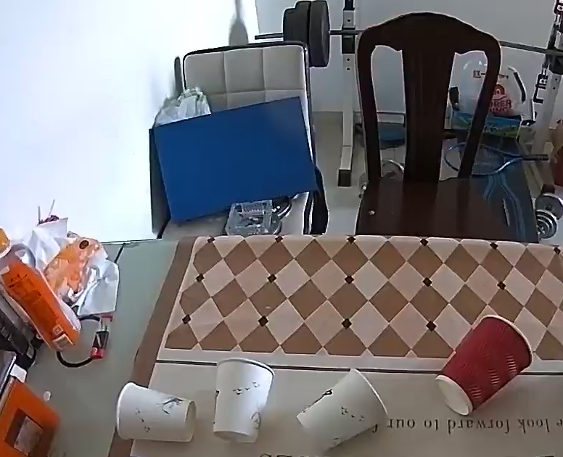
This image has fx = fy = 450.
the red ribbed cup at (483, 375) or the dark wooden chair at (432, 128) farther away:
the dark wooden chair
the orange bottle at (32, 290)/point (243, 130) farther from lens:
point (243, 130)
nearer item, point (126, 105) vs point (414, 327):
point (414, 327)
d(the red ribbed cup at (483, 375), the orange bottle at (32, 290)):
62.1 centimetres
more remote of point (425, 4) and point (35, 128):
point (425, 4)
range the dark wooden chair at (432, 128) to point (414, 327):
89.1 centimetres
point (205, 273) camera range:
74.4 centimetres
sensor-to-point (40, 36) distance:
71.9 centimetres
